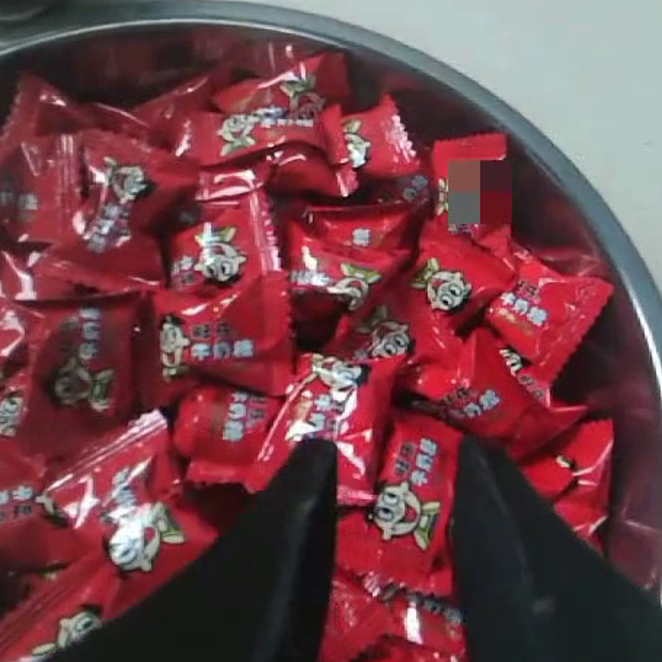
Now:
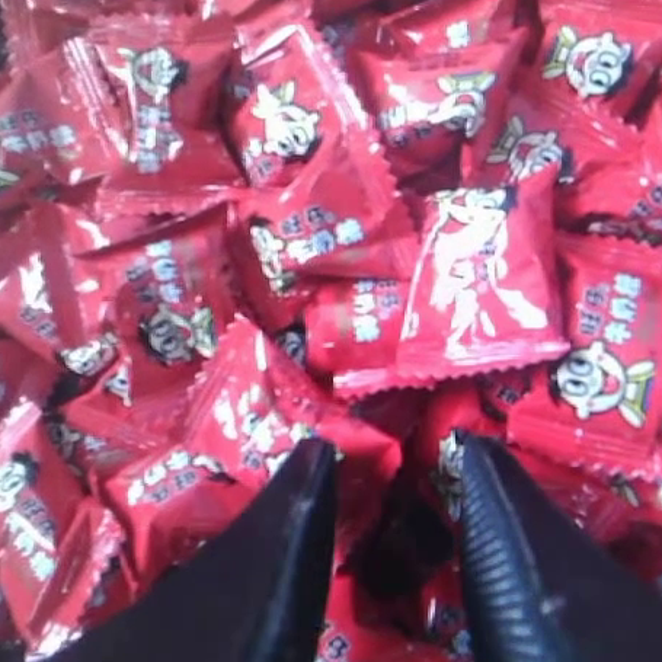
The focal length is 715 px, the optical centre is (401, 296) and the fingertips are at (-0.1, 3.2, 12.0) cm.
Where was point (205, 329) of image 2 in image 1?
[103, 387]
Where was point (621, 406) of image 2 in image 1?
[415, 532]
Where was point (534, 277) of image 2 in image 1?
[365, 438]
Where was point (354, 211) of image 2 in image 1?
[252, 335]
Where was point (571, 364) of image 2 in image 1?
[384, 496]
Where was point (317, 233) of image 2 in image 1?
[219, 343]
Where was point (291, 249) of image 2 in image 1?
[195, 349]
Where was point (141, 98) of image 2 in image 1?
[110, 196]
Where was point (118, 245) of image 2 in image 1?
[56, 300]
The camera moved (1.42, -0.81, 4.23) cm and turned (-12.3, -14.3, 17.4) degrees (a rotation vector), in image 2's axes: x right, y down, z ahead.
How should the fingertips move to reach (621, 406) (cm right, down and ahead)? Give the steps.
In image 1: (415, 532)
Lens distortion: small
With the camera's turn undone = (415, 532) rotated by (12.3, 14.3, -17.4) degrees = (640, 337)
Parallax in y = 337 - 406 = -69 px
Pixels from centre = 337 - 296 = 41 px
Depth = (focal length × move down - pixels from centre × move ahead) / parallax = (715 × (-0.81) - 41 × 4.23) / (-69) = (-579.15 - 173.43) / (-69) = -752.58 / (-69) = 10.9 cm
Right of the camera = (x - centre x) × depth / focal length = (621 - 401) × 10.9 / 715 = 3.4 cm
Down from the camera = (y - centre y) × depth / focal length = (406 - 296) × 10.9 / 715 = 1.7 cm
Offset = (right, down, depth) - fingertips = (3.4, 1.7, 10.9) - (-0.1, 3.2, 12.0) = (3.5, -1.5, -1.1) cm
Between the fingers? no
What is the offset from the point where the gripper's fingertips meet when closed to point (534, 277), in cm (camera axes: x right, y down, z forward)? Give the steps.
In image 1: (365, 438)
Lens distortion: small
With the camera's turn undone = (365, 438) rotated by (12.3, 14.3, -17.4) degrees = (564, 263)
Parallax in x = 564 - 534 = 30 px
Pixels from centre = 564 - 401 = 163 px
Depth = (focal length × move right - pixels from centre × move ahead) / parallax = (715 × 1.42 - 163 × 4.23) / 30 = (1015.3 - 689.49) / 30 = 325.81 / 30 = 10.9 cm
Right of the camera = (x - centre x) × depth / focal length = (534 - 401) × 10.9 / 715 = 2.0 cm
Down from the camera = (y - centre y) × depth / focal length = (277 - 296) × 10.9 / 715 = -0.3 cm
Offset = (right, down, depth) - fingertips = (2.0, -0.3, 10.9) - (-0.1, 3.2, 12.0) = (2.1, -3.5, -1.1) cm
Between the fingers? no
